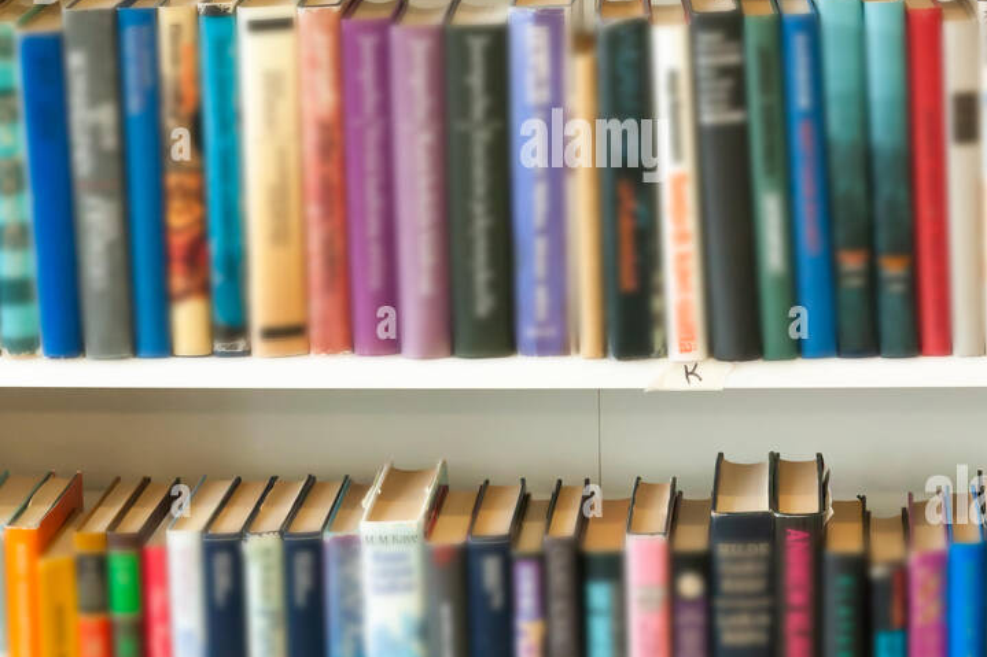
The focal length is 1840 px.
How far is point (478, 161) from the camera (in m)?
1.333
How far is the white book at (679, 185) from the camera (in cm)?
133.0
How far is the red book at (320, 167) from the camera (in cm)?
134.4
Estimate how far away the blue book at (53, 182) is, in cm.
134.8
